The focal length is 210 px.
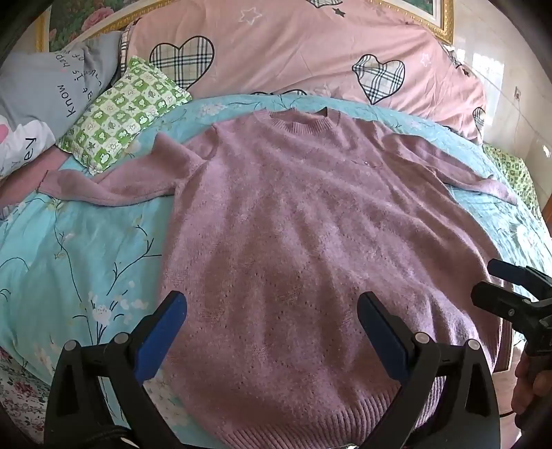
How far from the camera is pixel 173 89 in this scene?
1.539ft

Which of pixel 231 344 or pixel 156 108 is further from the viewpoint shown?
pixel 156 108

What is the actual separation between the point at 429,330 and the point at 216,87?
0.696 m

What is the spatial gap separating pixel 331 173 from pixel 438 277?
22.7 cm

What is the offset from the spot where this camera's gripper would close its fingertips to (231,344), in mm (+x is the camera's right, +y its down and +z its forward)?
(-33, 56, 26)

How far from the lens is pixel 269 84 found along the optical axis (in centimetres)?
50.0

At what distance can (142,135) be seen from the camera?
414 mm

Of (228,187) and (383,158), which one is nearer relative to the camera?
(228,187)

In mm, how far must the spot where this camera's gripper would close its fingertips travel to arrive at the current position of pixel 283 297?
56

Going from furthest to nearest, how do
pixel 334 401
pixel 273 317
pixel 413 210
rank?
pixel 413 210 → pixel 273 317 → pixel 334 401

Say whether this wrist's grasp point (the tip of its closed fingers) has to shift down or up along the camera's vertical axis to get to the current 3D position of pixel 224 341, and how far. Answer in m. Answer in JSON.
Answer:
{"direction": "down", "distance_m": 0.054}

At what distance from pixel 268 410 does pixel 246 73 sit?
0.679m

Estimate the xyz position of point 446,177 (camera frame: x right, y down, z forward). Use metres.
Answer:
(0.370, -0.118, 0.327)

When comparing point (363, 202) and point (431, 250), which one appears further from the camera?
point (363, 202)

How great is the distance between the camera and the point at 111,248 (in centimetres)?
22.0

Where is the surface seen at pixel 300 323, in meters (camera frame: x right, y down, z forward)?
(0.024, 0.075, 0.166)

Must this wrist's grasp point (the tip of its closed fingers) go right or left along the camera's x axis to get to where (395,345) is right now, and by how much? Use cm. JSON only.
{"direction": "right", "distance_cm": 5.0}

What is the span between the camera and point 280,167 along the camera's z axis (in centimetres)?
32.8

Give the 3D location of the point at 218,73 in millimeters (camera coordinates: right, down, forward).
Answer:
(-151, -452, 463)

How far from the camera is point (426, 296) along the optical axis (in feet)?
0.534

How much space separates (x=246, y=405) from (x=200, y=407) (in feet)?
0.127

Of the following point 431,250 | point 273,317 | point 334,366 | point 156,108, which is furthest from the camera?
point 156,108

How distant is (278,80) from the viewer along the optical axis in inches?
19.30

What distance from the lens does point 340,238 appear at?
0.236 metres

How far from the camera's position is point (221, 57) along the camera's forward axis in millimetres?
425

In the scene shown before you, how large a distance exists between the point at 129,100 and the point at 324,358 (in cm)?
66.2

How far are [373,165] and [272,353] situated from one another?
35.6 cm
